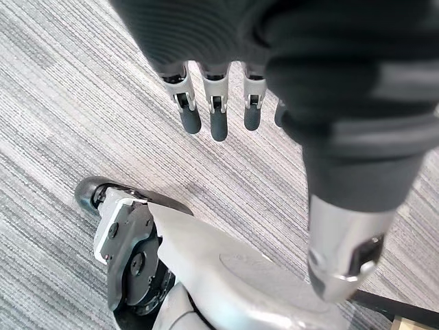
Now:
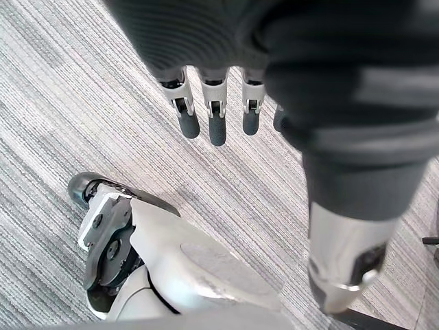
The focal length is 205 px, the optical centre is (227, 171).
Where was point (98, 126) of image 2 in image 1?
[98, 127]
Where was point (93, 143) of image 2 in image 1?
[95, 145]
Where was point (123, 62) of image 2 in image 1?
[117, 56]
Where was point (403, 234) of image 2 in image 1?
[423, 213]
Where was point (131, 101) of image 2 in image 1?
[130, 97]
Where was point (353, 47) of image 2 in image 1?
on the gripper
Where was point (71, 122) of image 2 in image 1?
[70, 125]
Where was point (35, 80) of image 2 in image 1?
[27, 83]
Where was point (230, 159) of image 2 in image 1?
[238, 150]
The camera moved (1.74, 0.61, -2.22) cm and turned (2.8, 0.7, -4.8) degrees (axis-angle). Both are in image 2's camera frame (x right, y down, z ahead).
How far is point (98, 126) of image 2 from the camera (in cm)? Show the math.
Same point in image 1: (98, 127)
Lens distortion: small
With the camera's turn undone = (98, 127) rotated by (-2.8, -0.7, 4.8) degrees = (100, 126)
Parallax in x = 100 - 98 = 2 px, too small to triangulate
Estimated depth ≈ 41.6 cm
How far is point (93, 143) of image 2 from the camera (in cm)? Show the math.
Same point in image 1: (95, 145)
Lens distortion: small
With the camera's turn undone = (95, 145) rotated by (-2.8, -0.7, 4.8) degrees = (95, 144)
Parallax in x = 95 - 93 = 2 px, too small to triangulate
Estimated depth ≈ 40.9 cm
